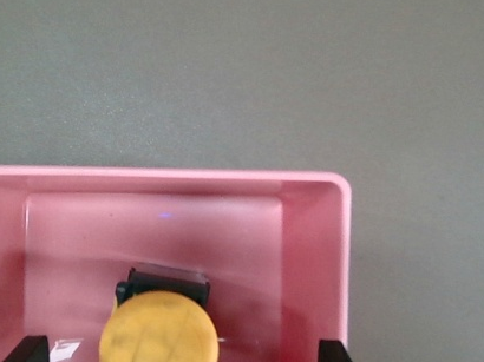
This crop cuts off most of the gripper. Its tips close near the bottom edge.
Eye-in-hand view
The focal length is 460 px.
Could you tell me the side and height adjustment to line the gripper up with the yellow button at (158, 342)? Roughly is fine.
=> 0.01 m left, 0.01 m up
